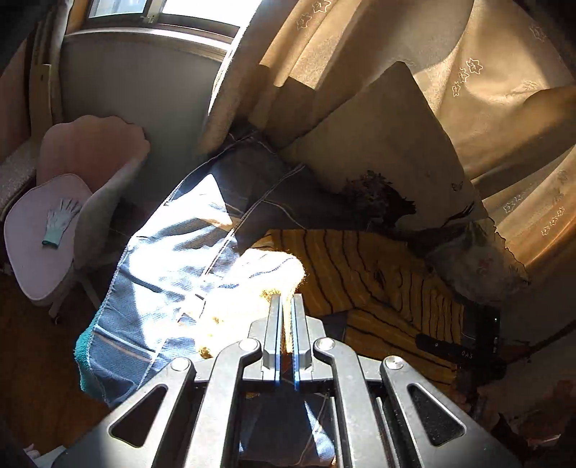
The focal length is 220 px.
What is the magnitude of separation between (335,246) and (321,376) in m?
0.327

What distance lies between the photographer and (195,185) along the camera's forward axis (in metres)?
0.339

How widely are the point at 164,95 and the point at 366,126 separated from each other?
1.850ft

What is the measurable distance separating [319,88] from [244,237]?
12.67 inches

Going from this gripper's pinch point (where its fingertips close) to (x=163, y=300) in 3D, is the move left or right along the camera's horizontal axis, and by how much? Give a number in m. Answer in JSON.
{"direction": "left", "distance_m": 0.143}

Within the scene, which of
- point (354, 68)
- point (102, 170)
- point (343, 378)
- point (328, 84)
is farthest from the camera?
point (102, 170)

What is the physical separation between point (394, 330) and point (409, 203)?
24.3cm

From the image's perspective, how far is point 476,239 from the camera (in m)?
0.416

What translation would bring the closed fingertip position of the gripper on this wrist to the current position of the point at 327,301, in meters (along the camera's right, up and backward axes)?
(0.063, -0.057, -0.194)

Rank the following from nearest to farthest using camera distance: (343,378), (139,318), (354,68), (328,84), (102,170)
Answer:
(343,378)
(139,318)
(354,68)
(328,84)
(102,170)

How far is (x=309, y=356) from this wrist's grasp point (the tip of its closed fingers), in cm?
5.6

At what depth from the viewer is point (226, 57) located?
291mm

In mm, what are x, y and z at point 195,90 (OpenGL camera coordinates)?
(-237, 395, -443)

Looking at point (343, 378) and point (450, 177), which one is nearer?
point (343, 378)

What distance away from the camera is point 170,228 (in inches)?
10.54

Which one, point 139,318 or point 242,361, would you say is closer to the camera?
point 242,361

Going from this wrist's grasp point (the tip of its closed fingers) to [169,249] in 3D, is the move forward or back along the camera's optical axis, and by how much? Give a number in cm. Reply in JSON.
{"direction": "forward", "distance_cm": 12.6}

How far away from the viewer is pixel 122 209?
0.869m

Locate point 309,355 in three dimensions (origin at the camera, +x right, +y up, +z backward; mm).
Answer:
(9, -43, -76)

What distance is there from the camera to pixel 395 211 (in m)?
0.415

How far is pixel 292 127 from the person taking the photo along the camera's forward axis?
0.428m

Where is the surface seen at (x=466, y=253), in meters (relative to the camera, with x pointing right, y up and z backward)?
(0.495, -0.032, -0.458)

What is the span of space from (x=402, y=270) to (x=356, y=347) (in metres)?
0.217

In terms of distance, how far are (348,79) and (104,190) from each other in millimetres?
574

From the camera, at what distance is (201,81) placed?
419mm

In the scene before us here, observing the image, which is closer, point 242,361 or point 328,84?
point 242,361

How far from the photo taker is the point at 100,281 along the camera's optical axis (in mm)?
669
